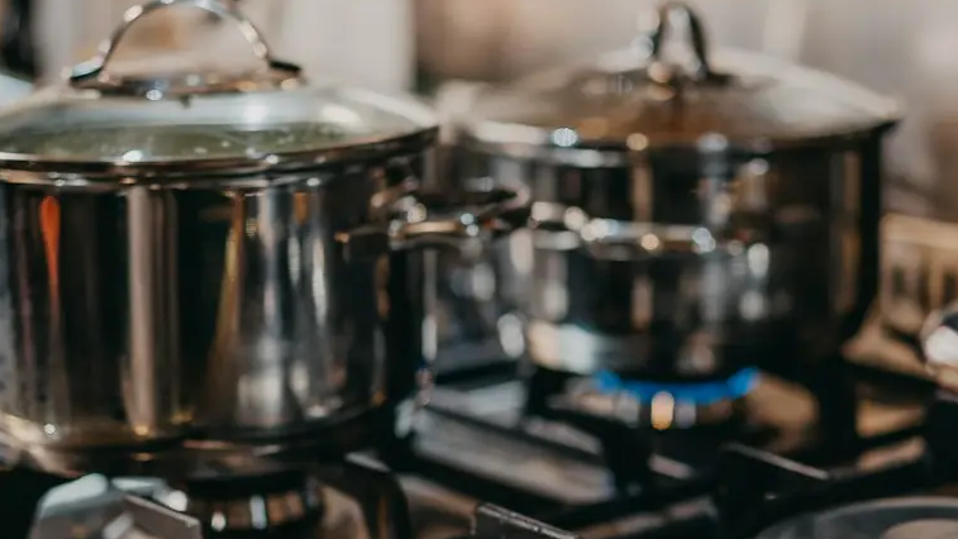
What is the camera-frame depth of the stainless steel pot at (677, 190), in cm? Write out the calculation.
Edge pixels: (455, 129), (892, 129)
Physical span parallel to the image plane ≈ 27.8 cm
Span in pixels = 892 - 455 = 437 px
Focal length ≈ 2000 px
Depth = focal length · physical span / span in pixels = 2000 · 27.8 / 437 = 127.2 cm
